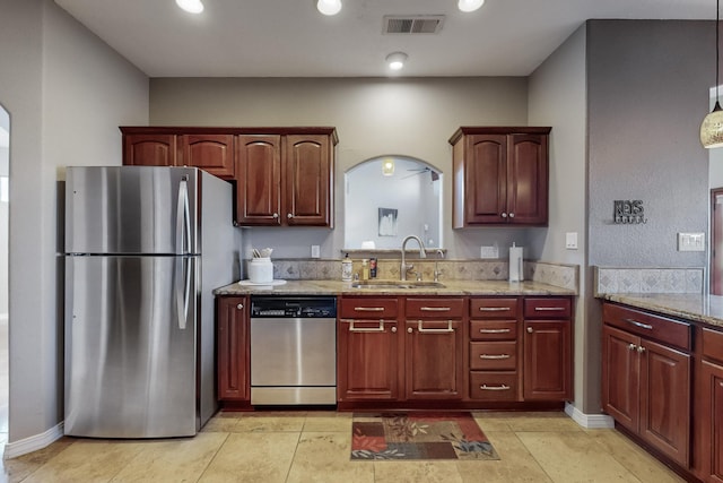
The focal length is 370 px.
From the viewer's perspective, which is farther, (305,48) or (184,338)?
(305,48)

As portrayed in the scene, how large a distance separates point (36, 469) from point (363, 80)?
358 cm

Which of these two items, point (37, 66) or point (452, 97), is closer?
point (37, 66)

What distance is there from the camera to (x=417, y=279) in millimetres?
3355

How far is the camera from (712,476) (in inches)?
67.9

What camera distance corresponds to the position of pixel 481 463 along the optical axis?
2121mm

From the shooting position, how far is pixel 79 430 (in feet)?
7.68

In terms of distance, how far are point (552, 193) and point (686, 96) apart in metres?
1.00

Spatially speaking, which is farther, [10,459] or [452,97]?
[452,97]

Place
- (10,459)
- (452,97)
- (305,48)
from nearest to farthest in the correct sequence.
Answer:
(10,459) < (305,48) < (452,97)

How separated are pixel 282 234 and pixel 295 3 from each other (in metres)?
1.82

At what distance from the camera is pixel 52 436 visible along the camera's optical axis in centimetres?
231

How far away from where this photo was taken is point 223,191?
9.25 feet

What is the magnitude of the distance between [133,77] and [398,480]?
367cm

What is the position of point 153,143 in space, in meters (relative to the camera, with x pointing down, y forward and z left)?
(-0.81, 3.04, 1.73)

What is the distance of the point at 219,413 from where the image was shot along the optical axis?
2.72 metres

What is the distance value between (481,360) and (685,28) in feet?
8.74

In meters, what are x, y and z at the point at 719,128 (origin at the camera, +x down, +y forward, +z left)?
(-0.57, 1.85, -1.80)

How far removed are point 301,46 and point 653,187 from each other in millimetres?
2736

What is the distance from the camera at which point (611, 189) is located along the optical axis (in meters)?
2.50

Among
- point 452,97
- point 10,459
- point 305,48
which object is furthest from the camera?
point 452,97

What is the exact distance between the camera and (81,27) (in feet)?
8.49

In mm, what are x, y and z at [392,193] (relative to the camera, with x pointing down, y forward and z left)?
(-451, 3490, -295)
